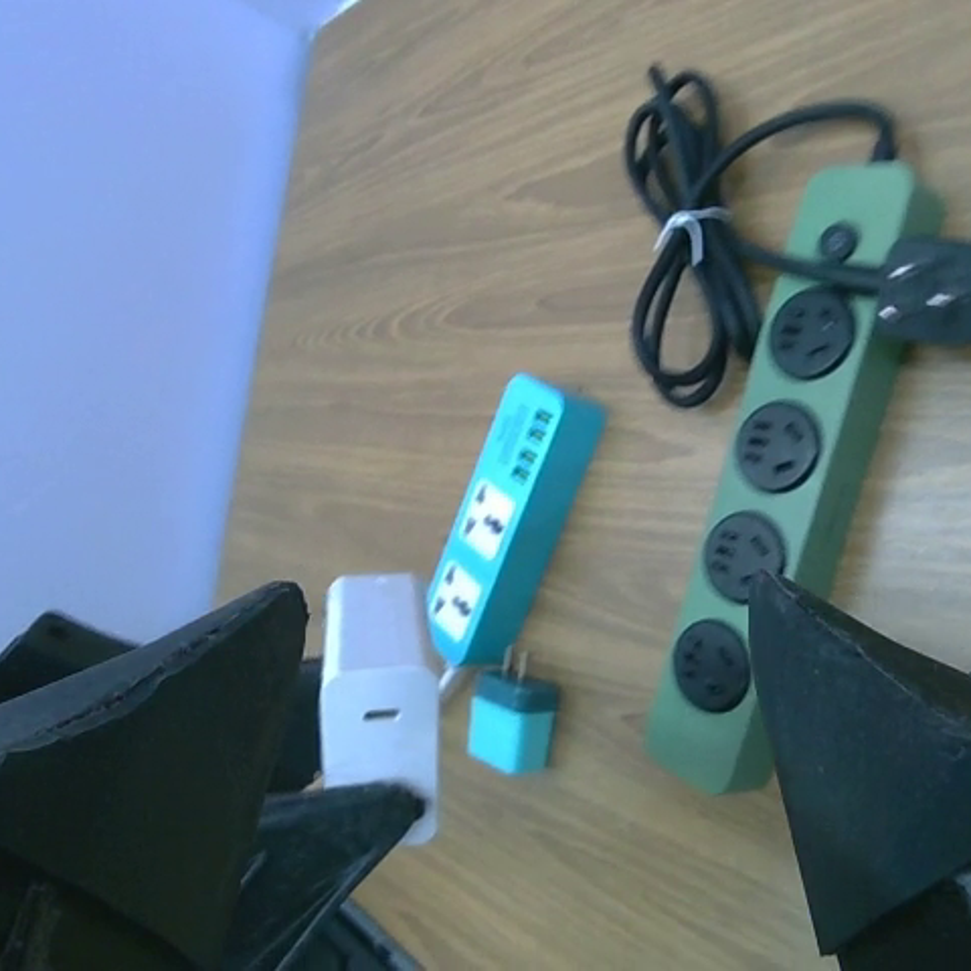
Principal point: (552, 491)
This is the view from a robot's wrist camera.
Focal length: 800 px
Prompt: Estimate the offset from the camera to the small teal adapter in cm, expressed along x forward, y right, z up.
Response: (39.2, -1.9, -11.2)

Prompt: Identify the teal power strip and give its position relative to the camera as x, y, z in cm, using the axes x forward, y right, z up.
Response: (41.4, -2.2, -0.8)

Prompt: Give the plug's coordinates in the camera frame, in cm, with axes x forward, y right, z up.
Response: (19.8, -4.3, -5.1)

